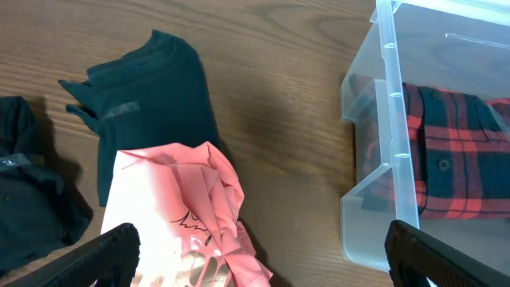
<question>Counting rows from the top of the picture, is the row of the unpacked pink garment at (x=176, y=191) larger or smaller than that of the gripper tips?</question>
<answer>Smaller.</answer>
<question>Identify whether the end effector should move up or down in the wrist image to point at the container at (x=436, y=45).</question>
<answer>up</answer>
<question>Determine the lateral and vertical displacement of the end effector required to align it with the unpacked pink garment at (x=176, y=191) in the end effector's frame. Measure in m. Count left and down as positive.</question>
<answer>[0.065, 0.056]</answer>
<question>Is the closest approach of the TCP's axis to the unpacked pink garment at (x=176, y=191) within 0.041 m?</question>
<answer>Nope.</answer>
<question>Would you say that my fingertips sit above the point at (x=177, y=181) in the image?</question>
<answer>Nope.</answer>
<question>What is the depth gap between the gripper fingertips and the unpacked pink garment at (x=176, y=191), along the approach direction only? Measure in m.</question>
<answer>0.101</answer>
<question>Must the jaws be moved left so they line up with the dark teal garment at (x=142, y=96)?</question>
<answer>Yep.</answer>
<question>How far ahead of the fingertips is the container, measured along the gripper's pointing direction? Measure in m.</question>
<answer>0.214</answer>
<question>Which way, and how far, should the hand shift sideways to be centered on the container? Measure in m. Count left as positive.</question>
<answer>-0.186</answer>
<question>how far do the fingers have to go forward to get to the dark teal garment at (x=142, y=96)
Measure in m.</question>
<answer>0.205</answer>
